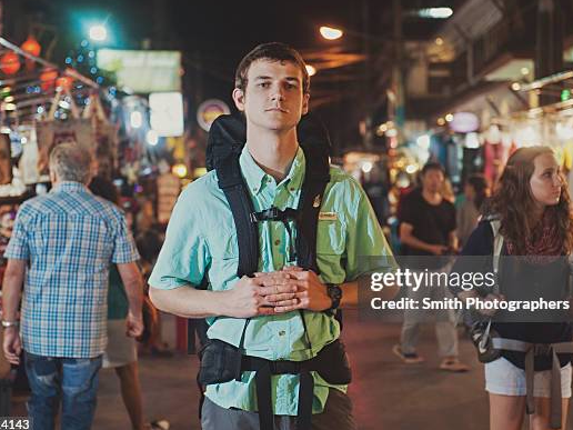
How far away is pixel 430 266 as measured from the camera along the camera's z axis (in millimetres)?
5342

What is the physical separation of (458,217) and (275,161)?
8.65 metres

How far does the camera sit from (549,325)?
14.2 feet

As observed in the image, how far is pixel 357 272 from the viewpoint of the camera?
3.19m

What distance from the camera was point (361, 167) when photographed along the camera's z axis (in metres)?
40.3

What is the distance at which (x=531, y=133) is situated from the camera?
1302 centimetres

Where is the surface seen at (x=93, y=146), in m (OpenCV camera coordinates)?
(-2.33, -0.83, 10.53)

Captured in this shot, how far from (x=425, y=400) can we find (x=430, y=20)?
108ft

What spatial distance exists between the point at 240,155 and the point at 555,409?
2236 millimetres

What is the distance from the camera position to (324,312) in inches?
118

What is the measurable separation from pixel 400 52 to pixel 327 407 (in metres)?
26.6

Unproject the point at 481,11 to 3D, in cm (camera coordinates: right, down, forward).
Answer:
(579, -604, 2576)

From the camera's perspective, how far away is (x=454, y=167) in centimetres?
1765

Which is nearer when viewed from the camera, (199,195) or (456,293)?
(199,195)

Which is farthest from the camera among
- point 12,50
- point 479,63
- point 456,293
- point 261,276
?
point 479,63

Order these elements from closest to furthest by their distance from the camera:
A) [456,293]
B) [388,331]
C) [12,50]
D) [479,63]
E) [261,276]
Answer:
[261,276] < [456,293] < [12,50] < [388,331] < [479,63]

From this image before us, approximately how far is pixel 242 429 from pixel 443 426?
440 cm

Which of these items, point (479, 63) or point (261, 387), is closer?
point (261, 387)

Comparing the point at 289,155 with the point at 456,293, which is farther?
the point at 456,293

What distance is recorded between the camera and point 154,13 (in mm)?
29185

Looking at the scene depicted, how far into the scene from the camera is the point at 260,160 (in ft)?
10.1

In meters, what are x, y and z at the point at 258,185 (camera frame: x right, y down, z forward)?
(-0.10, -0.11, 3.05)

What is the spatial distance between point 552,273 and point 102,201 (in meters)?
2.66
